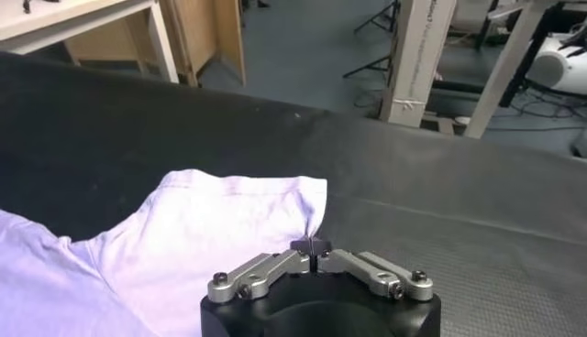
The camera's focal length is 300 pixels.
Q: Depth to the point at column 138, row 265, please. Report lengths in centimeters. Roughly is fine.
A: 20cm from the camera.
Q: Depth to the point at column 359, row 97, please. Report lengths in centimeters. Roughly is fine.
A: 186cm from the camera.
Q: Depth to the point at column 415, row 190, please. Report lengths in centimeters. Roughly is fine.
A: 25cm from the camera.
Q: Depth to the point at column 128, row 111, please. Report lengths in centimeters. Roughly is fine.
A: 33cm from the camera.
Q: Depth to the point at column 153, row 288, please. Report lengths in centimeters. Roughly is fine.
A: 19cm from the camera.
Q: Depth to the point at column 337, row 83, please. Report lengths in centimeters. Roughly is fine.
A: 199cm from the camera.
